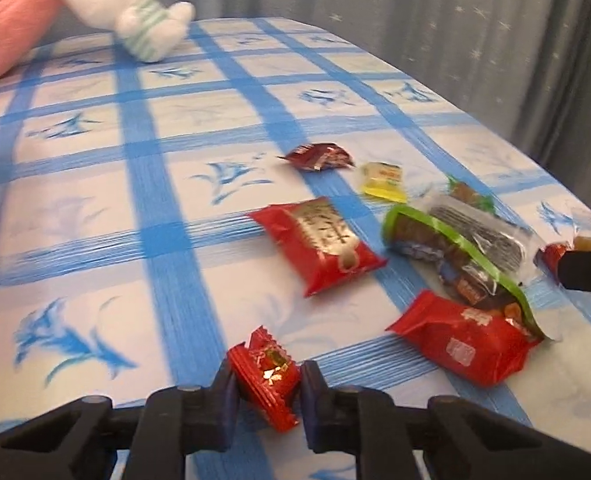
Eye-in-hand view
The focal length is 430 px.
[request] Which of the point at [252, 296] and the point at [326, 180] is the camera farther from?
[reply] the point at [326, 180]
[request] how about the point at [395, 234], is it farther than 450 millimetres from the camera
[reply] no
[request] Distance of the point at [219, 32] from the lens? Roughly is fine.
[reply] 602 millimetres
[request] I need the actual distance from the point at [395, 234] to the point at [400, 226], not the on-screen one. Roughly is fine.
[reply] 5 millimetres
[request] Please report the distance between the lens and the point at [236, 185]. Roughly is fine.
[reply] 287 millimetres
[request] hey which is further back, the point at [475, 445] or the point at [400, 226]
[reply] the point at [400, 226]
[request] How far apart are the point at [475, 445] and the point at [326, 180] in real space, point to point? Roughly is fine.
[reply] 247 millimetres
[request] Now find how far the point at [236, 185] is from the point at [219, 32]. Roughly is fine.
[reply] 429 millimetres
